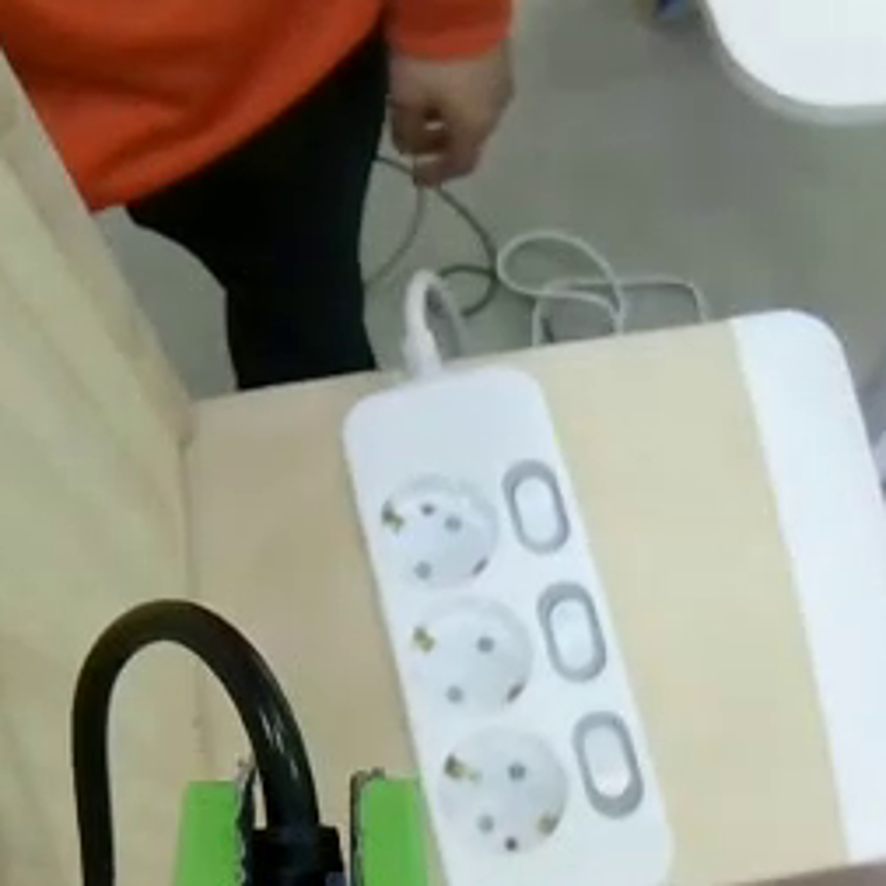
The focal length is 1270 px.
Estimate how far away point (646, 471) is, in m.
0.431
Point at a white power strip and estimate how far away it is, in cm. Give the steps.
Position in the image: (534, 758)
Edge pixels: (397, 672), (611, 618)
Apparent size = sqrt((611 - 397)**2 + (672 - 618)**2) = 221 px
Real size ~ 6.8 cm
Distance = focal length * real size / apparent size = 1270 * 6.8 / 221 = 39.1 cm
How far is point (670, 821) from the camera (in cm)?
39.1
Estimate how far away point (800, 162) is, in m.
1.511
